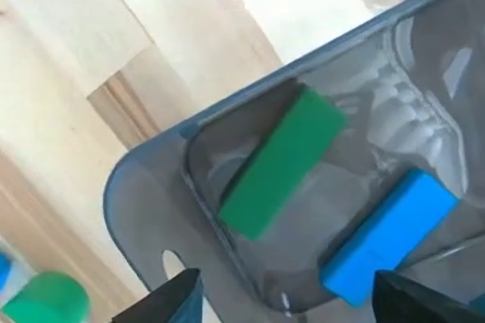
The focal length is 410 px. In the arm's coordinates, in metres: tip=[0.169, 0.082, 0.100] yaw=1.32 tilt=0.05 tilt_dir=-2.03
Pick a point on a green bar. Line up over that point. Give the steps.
Green bar: at (278, 164)
Going straight down, the gripper lands at: (284, 190)
Offset right in the picture ≈ -0.003 m
Offset up in the picture ≈ 0.014 m
Picture right, in the arm's axes = (cos(yaw), sin(yaw)) = (cos(1.32), sin(1.32)) = (0.248, 0.969)
Picture up, in the arm's axes = (-sin(yaw), cos(yaw)) = (-0.969, 0.248)
Move = offset right × picture right + offset up × picture up = -0.003 × (0.248, 0.969) + 0.014 × (-0.969, 0.248) = (-0.014, 0.001) m
Target = tip + move = (0.169, 0.082) + (-0.014, 0.001) = (0.155, 0.083) m
Length of the move = √((-0.014)² + 0.001²) = 0.014 m
Lined up to begin with (within 0.02 m)? 0.014 < 0.02, so yes
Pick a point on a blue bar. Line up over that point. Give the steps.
Blue bar: at (386, 238)
Going straight down, the gripper lands at: (284, 190)
Offset right in the picture ≈ 0.050 m
Offset up in the picture ≈ -0.023 m
Picture right, in the arm's axes = (cos(yaw), sin(yaw)) = (cos(1.32), sin(1.32)) = (0.248, 0.969)
Picture up, in the arm's axes = (-sin(yaw), cos(yaw)) = (-0.969, 0.248)
Move = offset right × picture right + offset up × picture up = 0.050 × (0.248, 0.969) + (-0.023) × (-0.969, 0.248) = (0.035, 0.043) m
Target = tip + move = (0.169, 0.082) + (0.035, 0.043) = (0.204, 0.125) m
Length of the move = √(0.035² + 0.043²) = 0.055 m
Lined up to begin with (within 0.02 m)? 0.055 ≥ 0.02, so no
